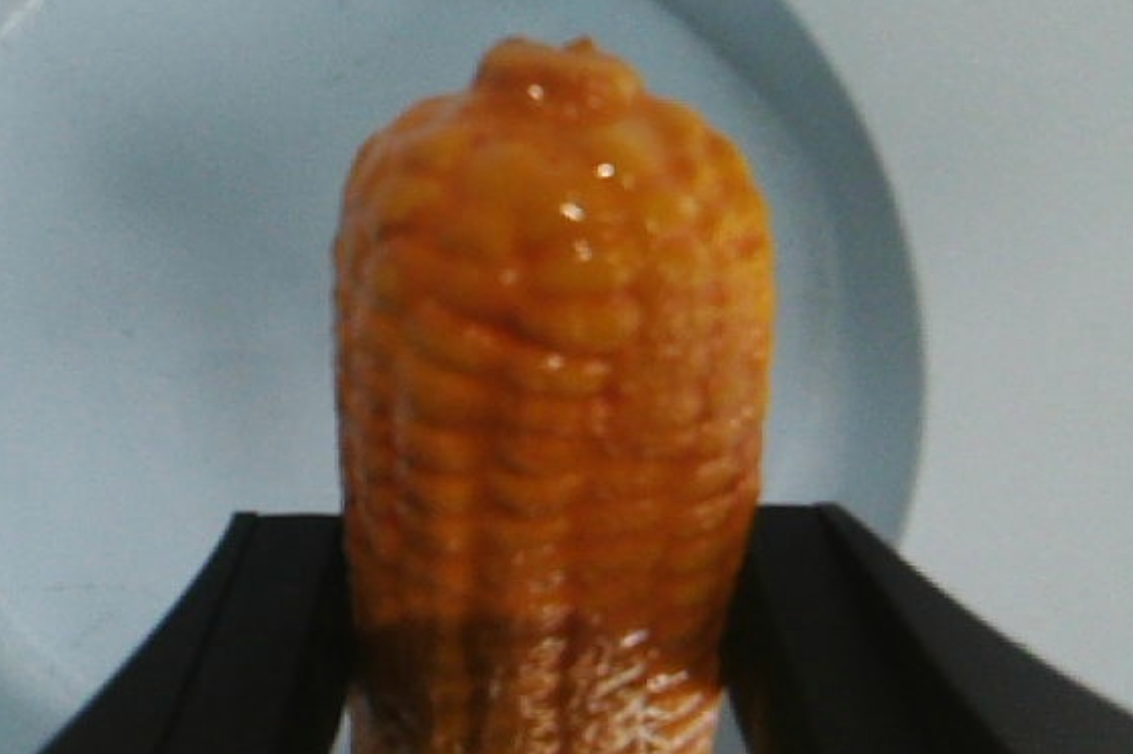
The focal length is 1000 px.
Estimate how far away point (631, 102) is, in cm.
9.1
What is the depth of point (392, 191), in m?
0.09
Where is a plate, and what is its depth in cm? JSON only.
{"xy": [122, 258], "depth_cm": 16.9}
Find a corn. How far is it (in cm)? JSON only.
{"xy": [548, 357], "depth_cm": 8.6}
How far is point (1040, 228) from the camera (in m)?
0.16
